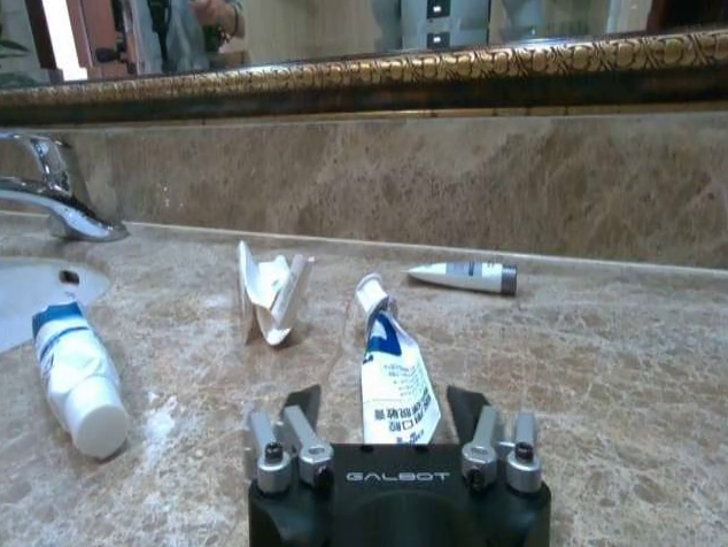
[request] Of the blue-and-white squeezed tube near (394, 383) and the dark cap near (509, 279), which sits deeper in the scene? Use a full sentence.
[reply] Between the blue-and-white squeezed tube near (394, 383) and the dark cap near (509, 279), the object deeper in the scene is the dark cap.
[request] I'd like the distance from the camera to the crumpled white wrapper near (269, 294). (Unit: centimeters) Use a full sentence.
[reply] The distance from the camera to the crumpled white wrapper near (269, 294) is 31 cm.
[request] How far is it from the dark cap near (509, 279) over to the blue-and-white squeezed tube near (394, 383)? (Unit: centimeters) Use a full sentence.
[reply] As the crow flies, the dark cap near (509, 279) to the blue-and-white squeezed tube near (394, 383) is 18 cm.
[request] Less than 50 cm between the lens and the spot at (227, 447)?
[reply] yes
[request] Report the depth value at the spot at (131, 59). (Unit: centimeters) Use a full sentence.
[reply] Relative to the camera, the spot at (131, 59) sits at a depth of 141 cm.
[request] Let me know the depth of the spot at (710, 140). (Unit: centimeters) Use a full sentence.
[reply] Along the camera's viewing axis, the spot at (710, 140) is 37 cm out.
